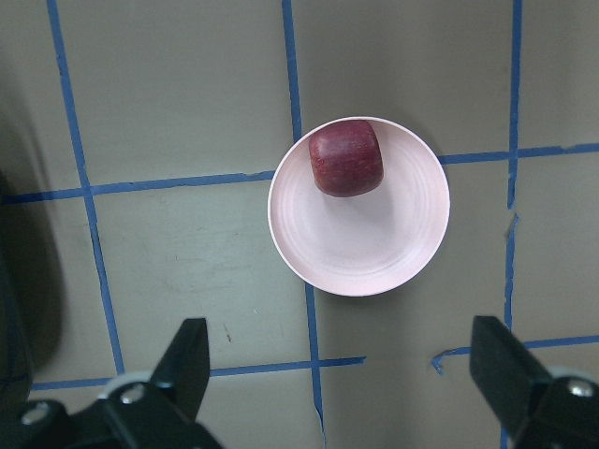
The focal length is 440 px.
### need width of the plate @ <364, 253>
195 millimetres

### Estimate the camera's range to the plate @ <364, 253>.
501 millimetres

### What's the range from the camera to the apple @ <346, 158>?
403 millimetres

